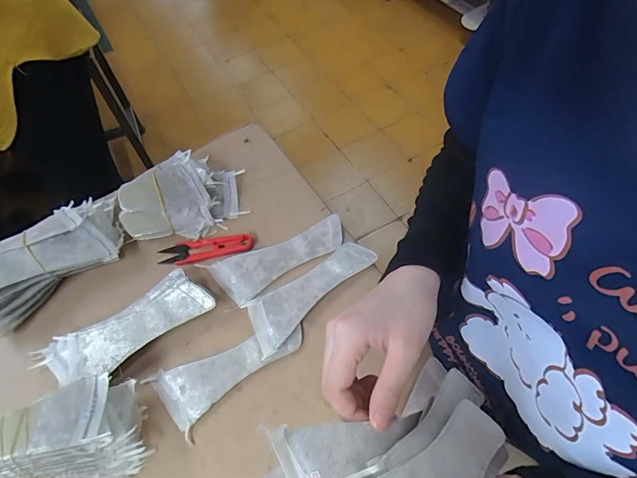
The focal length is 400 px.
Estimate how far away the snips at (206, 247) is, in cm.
49.1
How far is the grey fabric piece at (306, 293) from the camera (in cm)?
45.7
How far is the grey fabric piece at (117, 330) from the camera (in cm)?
43.0
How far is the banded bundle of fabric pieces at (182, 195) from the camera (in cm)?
50.4
